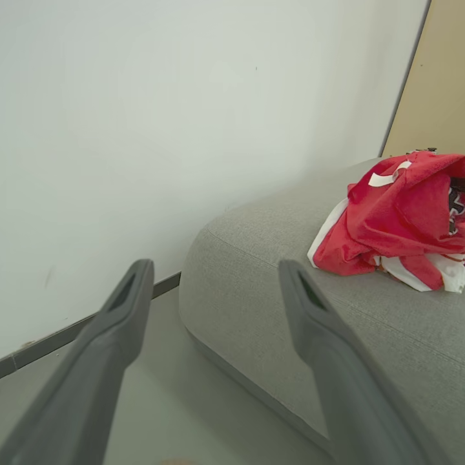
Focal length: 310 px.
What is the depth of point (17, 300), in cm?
62.3
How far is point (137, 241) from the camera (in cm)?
80.1
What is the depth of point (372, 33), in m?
1.31
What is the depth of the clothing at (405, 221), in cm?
41.7
